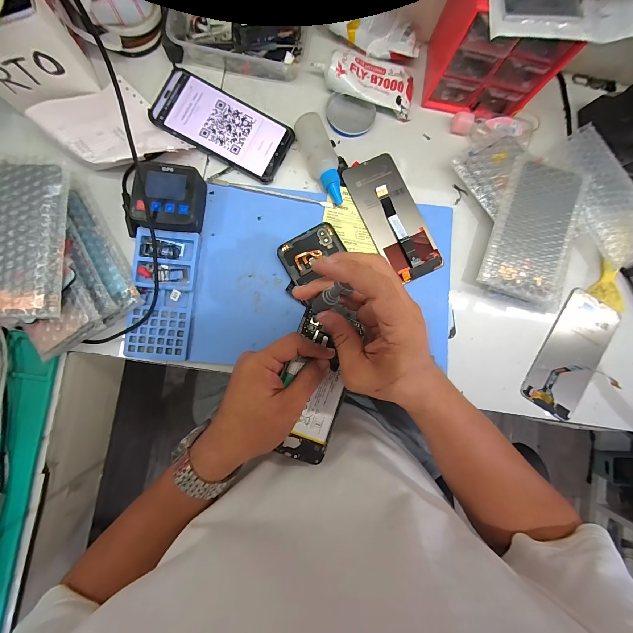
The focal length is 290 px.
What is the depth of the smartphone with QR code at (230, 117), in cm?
35.4
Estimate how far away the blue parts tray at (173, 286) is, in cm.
33.2
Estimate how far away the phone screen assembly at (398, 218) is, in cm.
35.8
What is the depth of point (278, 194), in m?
0.35
